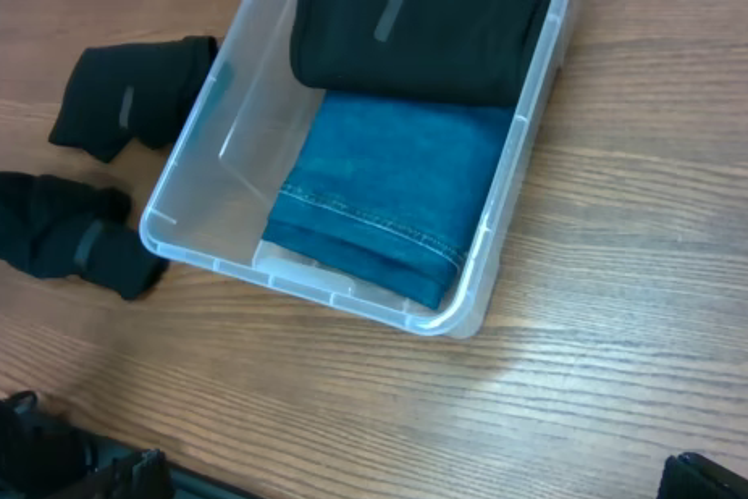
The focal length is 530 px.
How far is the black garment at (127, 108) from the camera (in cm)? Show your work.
True size ≈ 14.8 cm
Edges: (111, 158), (150, 44)
Apparent size = √((150 − 111)² + (158 − 44)²) = 120 px
Distance = focal length × true size ÷ apparent size = 530 × 14.8 ÷ 120 = 65.4 cm
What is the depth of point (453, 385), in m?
0.443
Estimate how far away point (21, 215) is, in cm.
57.7
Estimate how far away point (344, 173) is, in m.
0.465
